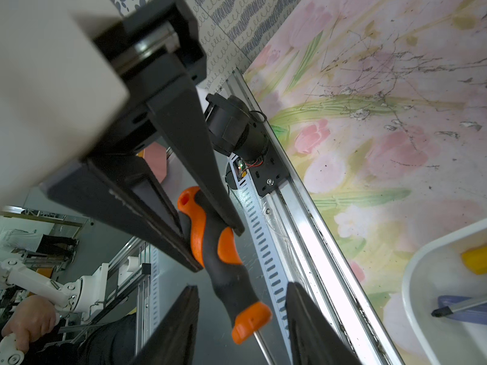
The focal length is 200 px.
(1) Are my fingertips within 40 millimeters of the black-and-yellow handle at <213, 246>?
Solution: yep
